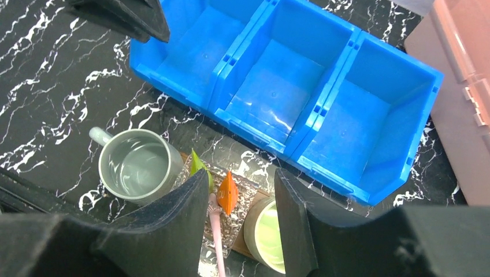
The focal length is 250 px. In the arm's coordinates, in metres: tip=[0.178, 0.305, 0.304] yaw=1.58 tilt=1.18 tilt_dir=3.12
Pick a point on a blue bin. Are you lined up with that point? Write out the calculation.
Blue bin: at (329, 179)
Where the gripper would land if lowered straight down: (229, 192)
Error right in the image ≈ 0.160 m
Error up in the image ≈ 0.032 m
Image right, in the arm's axes = (cos(yaw), sin(yaw)) = (cos(1.58), sin(1.58)) = (-0.009, 1.000)
Image up, in the arm's axes = (-sin(yaw), cos(yaw)) = (-1.000, -0.009)
Move = error right * image right + error up * image up = 0.160 * (-0.009, 1.000) + 0.032 * (-1.000, -0.009) = (-0.033, 0.160) m
New position = tip + move = (0.178, 0.305) + (-0.033, 0.160) = (0.145, 0.465) m
Length of the move = sqrt((-0.033)^2 + 0.160^2) = 0.163 m
Lined up (within 0.02 m)? 0.163 >= 0.02, so no
